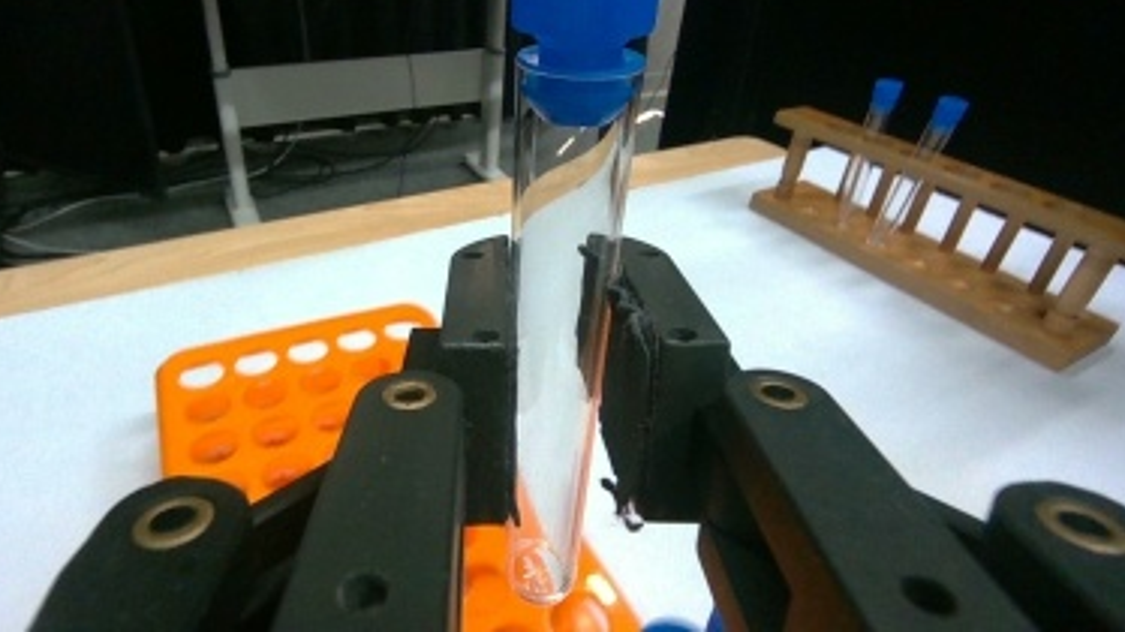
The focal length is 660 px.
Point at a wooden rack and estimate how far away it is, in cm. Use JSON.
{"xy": [1039, 323], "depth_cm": 40.6}
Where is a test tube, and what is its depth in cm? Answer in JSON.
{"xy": [888, 85], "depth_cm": 44.6}
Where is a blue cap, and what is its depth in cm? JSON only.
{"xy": [952, 106], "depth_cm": 41.6}
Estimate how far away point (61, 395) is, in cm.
32.7
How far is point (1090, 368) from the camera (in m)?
0.39
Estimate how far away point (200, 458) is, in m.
0.24
